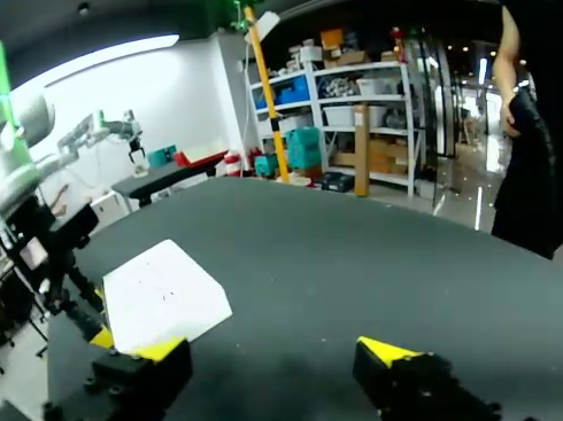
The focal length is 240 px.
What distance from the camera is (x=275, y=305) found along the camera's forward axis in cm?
27.7

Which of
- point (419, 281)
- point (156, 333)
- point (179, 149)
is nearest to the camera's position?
point (156, 333)

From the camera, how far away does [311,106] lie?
2.793 m

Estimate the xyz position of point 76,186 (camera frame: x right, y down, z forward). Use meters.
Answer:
(-2.549, -0.434, 2.216)

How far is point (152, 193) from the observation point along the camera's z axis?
1316mm

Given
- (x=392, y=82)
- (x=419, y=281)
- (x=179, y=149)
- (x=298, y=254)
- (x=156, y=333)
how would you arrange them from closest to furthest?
1. (x=156, y=333)
2. (x=419, y=281)
3. (x=298, y=254)
4. (x=392, y=82)
5. (x=179, y=149)

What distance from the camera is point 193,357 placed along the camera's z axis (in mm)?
215

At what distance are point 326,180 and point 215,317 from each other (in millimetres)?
2535

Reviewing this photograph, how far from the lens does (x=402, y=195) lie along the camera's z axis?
2370mm

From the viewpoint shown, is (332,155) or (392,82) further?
(332,155)

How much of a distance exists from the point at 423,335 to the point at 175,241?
49.2cm

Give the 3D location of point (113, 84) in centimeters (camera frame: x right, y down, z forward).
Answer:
(-209.7, -175.9, 224.1)

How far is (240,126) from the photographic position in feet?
11.509

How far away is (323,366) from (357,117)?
248.5cm

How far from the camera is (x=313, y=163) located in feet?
9.588

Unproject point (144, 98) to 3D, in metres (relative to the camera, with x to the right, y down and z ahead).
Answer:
(-1.773, -1.591, 2.596)

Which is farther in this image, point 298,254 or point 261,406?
point 298,254

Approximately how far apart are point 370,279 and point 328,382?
0.154 meters

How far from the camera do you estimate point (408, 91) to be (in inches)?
74.46

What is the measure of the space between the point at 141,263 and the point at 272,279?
21.0cm

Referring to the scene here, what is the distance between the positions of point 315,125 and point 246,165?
4.373 ft

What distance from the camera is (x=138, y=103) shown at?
2.560 metres

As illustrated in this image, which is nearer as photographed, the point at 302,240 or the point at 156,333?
the point at 156,333
